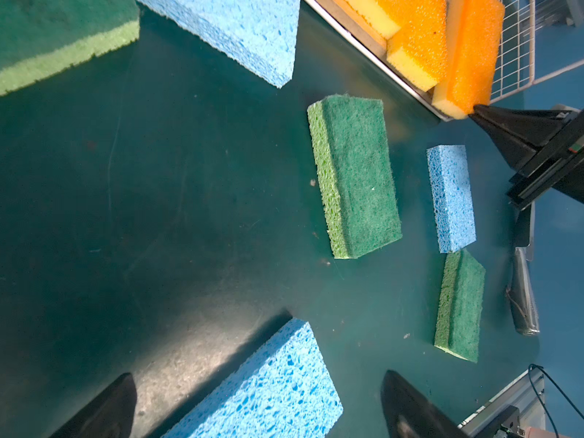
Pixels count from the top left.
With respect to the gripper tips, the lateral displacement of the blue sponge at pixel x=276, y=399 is 10 millimetres to the right.
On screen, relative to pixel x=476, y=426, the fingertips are higher.
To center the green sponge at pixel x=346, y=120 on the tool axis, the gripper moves 65 millimetres to the right and 75 millimetres up.
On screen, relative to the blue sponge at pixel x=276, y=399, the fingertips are higher.
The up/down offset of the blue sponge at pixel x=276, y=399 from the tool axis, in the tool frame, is 64 millimetres down.
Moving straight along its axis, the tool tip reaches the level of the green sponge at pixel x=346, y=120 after 135 millimetres.
